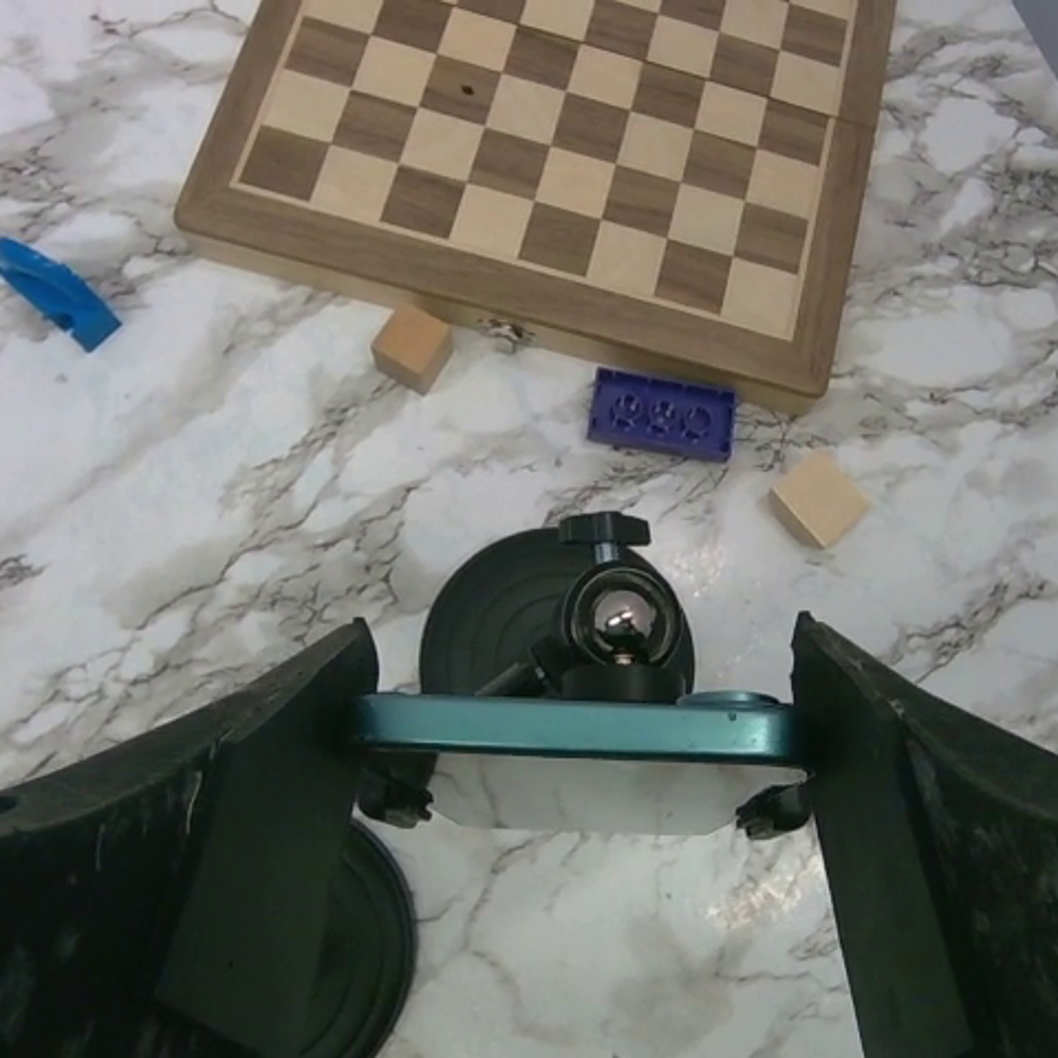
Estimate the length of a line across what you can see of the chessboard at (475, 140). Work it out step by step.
Actual size ≈ 29.0 cm
Endpoints: (223, 97), (859, 207)
Apparent size = sqrt((859 - 223)^2 + (207 - 97)^2) = 645 px
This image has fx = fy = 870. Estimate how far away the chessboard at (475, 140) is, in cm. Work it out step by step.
Distance = focal length * actual size / apparent size = 870 * 29.0 / 645 = 39.1 cm
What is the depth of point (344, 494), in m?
0.37
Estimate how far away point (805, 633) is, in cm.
14.3
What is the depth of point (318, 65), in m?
0.38
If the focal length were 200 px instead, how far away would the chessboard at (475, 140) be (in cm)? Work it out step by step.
Distance = focal length * actual size / apparent size = 200 * 29.0 / 645 = 9.0 cm
